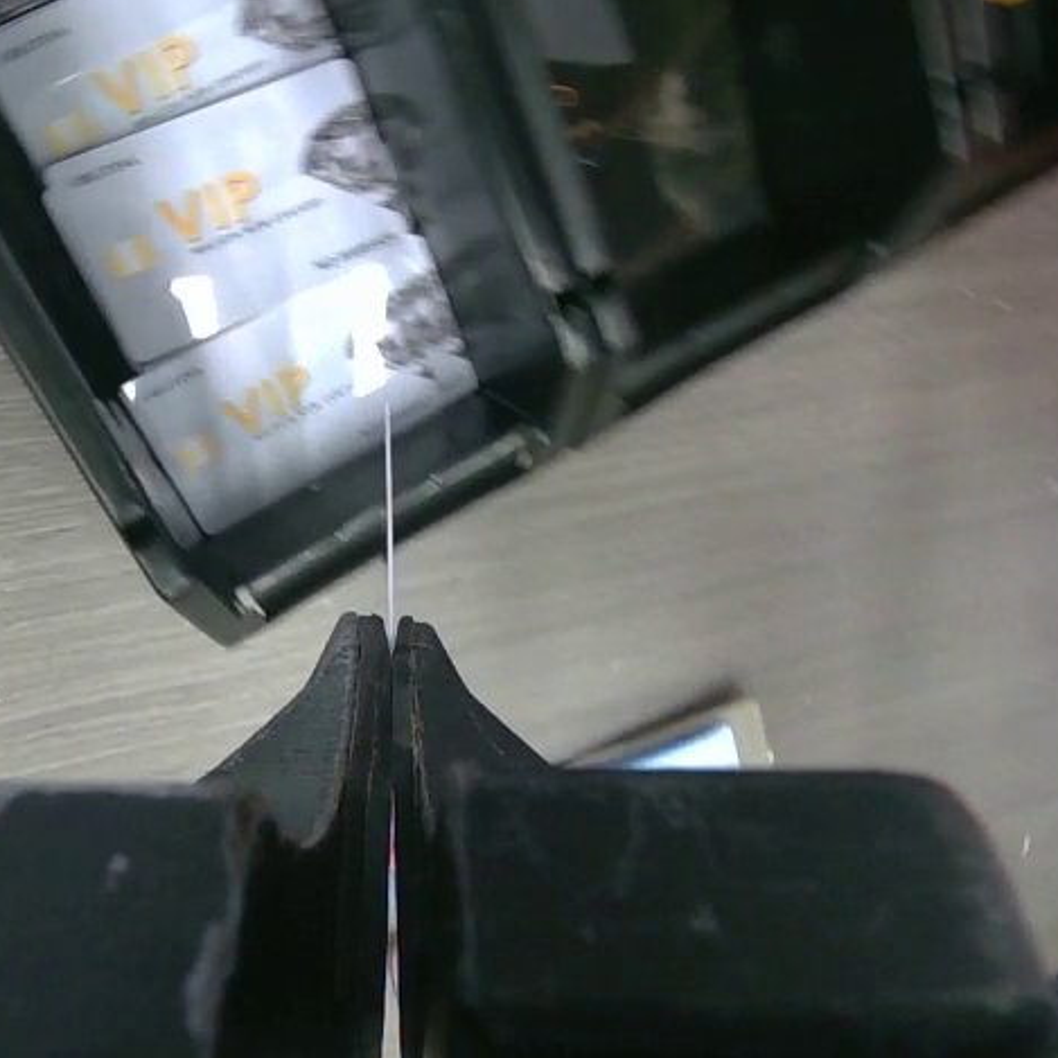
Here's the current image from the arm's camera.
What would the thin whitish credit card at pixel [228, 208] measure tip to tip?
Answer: Roughly 89 millimeters
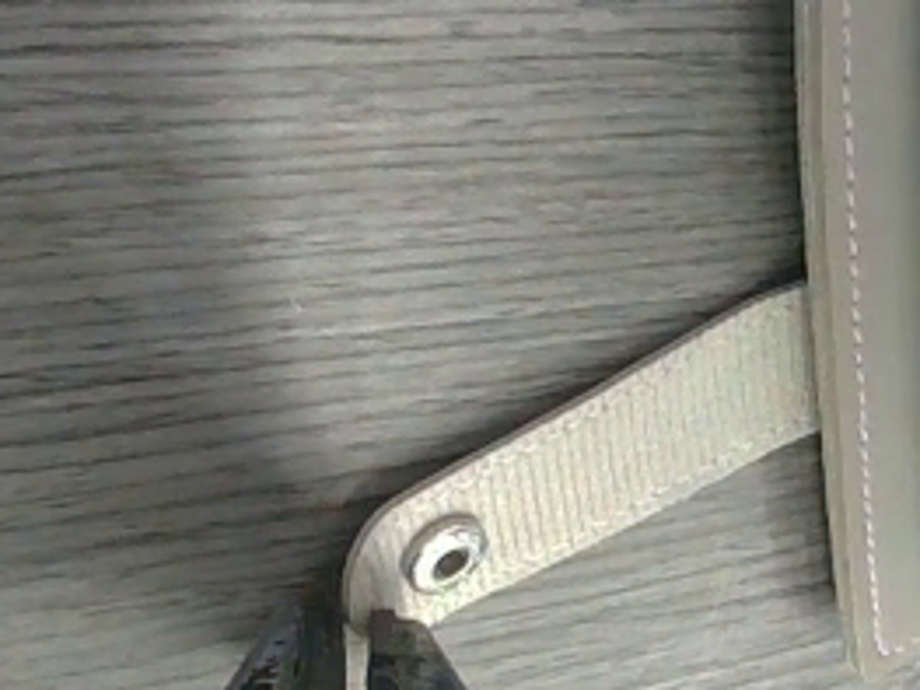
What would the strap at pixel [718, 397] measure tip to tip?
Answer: Roughly 59 millimeters
